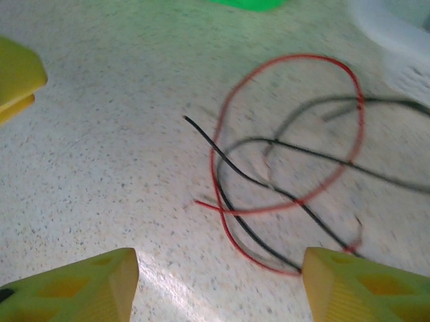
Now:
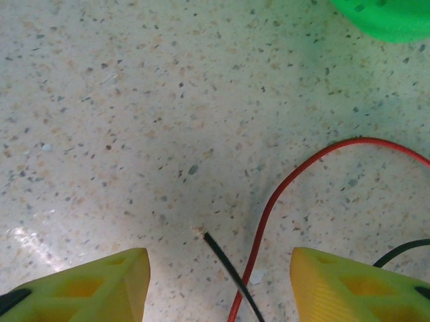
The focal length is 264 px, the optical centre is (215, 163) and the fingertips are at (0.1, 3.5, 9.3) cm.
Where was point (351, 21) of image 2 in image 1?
[226, 5]
